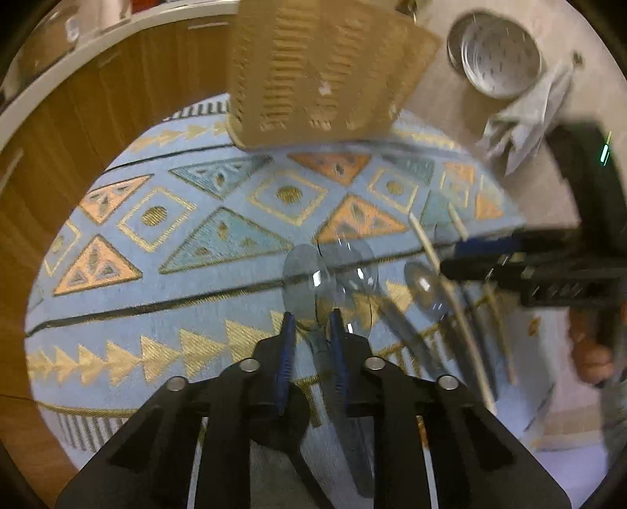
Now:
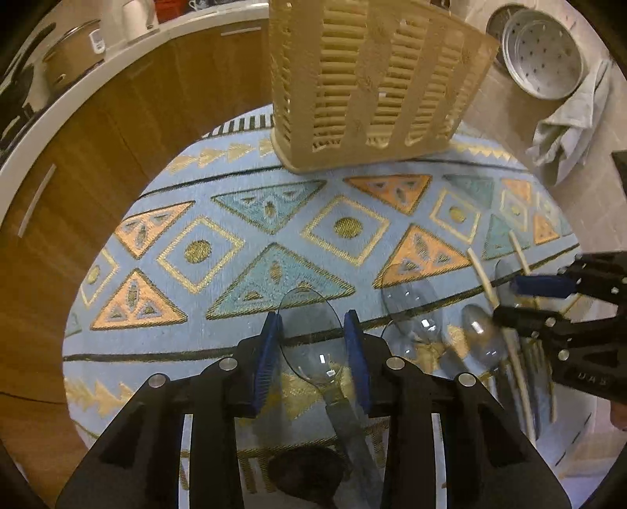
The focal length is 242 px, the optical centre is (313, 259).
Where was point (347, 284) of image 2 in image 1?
[286, 241]
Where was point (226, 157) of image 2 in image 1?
[184, 137]
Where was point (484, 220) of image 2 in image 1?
[422, 194]
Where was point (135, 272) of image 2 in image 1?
[97, 238]
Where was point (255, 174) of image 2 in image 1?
[208, 150]
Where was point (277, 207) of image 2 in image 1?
[226, 178]
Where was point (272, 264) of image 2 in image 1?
[220, 224]
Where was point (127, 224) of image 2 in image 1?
[92, 196]
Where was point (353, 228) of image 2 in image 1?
[293, 195]
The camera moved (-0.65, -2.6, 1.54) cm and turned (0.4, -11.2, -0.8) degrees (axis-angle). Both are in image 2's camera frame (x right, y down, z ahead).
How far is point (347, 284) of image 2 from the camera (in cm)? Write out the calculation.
Match in image 1: (286, 241)
Lens distortion: small
With the camera's turn undone = (286, 241) rotated by (-0.4, 11.2, 0.8) degrees = (334, 243)
Disparity in y = 243 - 284 = -41 px
Pixels from centre = 243 - 259 = -16 px
Depth = (focal length · move down - pixels from centre · move ahead) / disparity = (242 · (-2.6) - (-16) · 1.54) / (-41) = (-629.2 - (-24.64)) / (-41) = -604.56 / (-41) = 14.7 cm
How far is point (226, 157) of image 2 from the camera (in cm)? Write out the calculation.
Match in image 1: (184, 137)
Lens distortion: too large to triangulate
Estimated depth ≈ 18.5 cm
